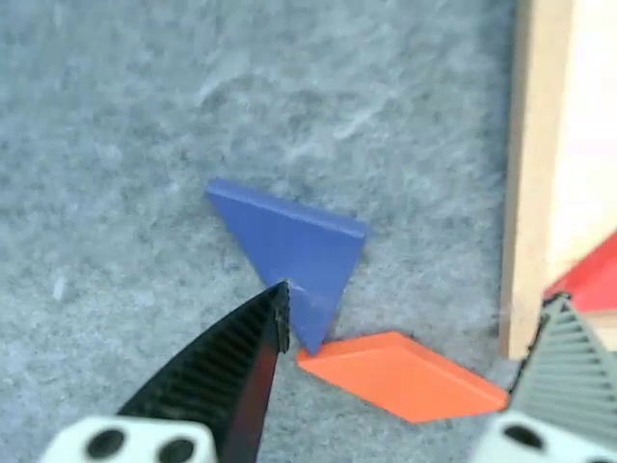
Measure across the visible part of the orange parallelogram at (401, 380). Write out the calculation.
Actual size ≈ 2.6 cm
Edges: (387, 410), (419, 345)
Apparent size = √((419 - 387)² + (410 - 345)²) = 72 px
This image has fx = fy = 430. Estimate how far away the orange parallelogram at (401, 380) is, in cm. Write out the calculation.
Depth = focal length · actual size / apparent size = 430 · 2.6 / 72 = 15.5 cm
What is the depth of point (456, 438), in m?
0.168
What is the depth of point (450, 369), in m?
0.144
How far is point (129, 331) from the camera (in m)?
0.152
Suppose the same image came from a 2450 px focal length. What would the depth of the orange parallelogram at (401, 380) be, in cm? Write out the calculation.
Depth = focal length · actual size / apparent size = 2450 · 2.6 / 72 = 88.5 cm
